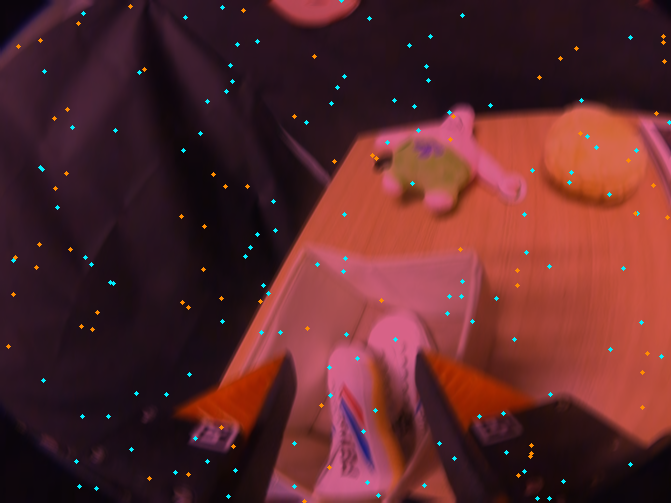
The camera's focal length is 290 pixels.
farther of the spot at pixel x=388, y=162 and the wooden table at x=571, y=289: the spot at pixel x=388, y=162
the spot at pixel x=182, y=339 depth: 85.6 centimetres
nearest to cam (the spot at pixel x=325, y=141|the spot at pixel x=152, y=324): the spot at pixel x=152, y=324
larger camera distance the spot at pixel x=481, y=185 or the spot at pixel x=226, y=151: the spot at pixel x=226, y=151
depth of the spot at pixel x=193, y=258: 85.4 centimetres
